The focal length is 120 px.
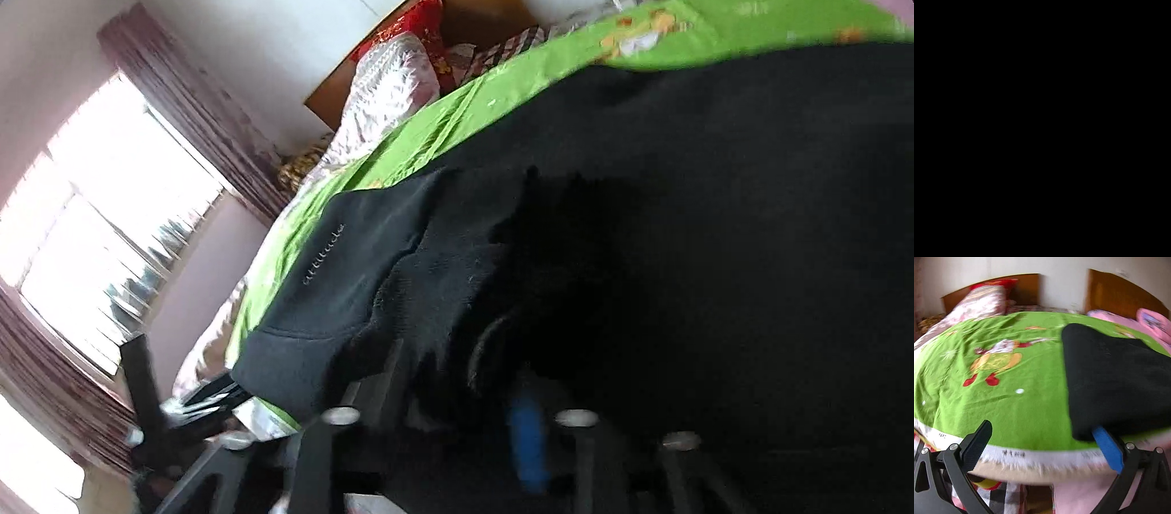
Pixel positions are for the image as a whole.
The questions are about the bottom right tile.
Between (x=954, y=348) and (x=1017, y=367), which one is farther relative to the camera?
(x=954, y=348)

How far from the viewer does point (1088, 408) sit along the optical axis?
11.3cm

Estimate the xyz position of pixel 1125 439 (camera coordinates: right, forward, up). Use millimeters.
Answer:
(104, 117, -67)

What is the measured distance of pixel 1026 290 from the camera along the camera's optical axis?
3.857ft

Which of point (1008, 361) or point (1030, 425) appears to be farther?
point (1008, 361)

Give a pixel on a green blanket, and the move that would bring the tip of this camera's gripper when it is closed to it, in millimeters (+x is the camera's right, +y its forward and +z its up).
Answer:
[1007,399], offset (-46, 30, 18)

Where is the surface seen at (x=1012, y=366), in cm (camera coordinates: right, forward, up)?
(-5.2, 20.8, 3.3)

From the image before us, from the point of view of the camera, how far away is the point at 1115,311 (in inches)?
46.08

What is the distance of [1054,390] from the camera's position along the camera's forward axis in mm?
173

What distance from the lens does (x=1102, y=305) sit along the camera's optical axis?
3.806 feet

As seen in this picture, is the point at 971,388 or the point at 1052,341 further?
the point at 1052,341

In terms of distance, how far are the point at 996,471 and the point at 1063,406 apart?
0.11 meters

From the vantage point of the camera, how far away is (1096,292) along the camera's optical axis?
1.08m

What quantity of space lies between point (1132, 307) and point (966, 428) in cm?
200.0

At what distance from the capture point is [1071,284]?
1126 millimetres

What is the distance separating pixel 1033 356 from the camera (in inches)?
9.05

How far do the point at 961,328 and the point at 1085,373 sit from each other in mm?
407
